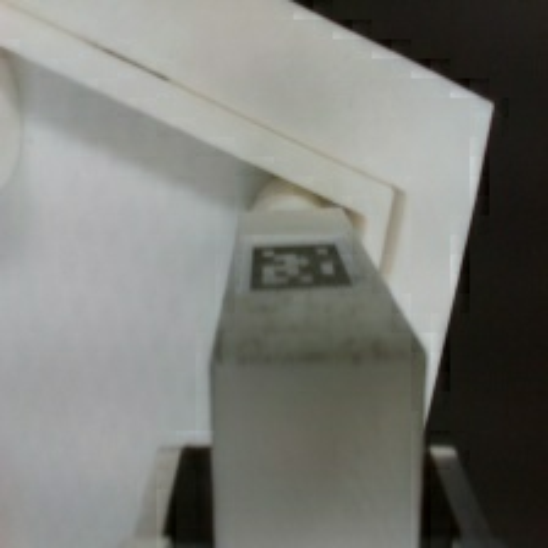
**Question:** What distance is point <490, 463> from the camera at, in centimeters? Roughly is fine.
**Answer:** 16cm

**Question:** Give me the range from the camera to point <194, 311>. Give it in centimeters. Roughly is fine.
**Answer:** 15cm

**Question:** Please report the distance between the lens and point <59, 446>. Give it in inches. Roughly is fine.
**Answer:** 6in

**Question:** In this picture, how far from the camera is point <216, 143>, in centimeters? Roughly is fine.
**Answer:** 11cm

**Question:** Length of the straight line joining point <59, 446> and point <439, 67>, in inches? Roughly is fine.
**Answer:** 7in

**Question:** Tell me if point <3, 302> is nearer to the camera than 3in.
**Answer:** no

